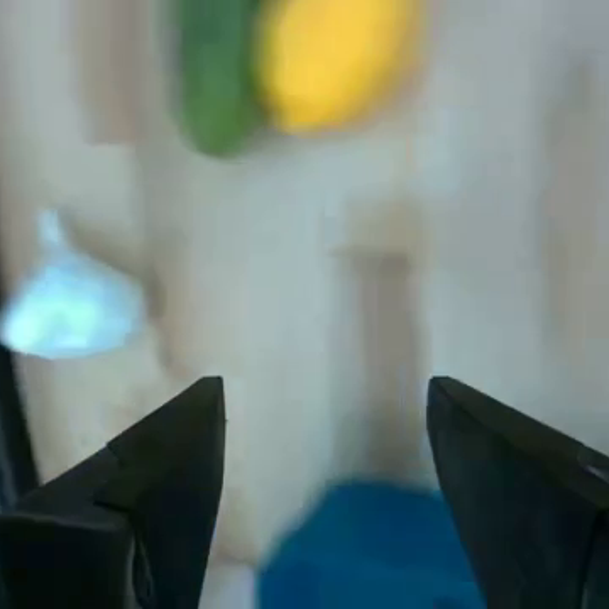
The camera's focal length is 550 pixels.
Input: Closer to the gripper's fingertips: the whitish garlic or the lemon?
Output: the lemon
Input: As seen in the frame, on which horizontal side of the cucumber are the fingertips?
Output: right
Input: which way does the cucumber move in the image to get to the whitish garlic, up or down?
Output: down
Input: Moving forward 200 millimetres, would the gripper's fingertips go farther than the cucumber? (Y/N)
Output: Y
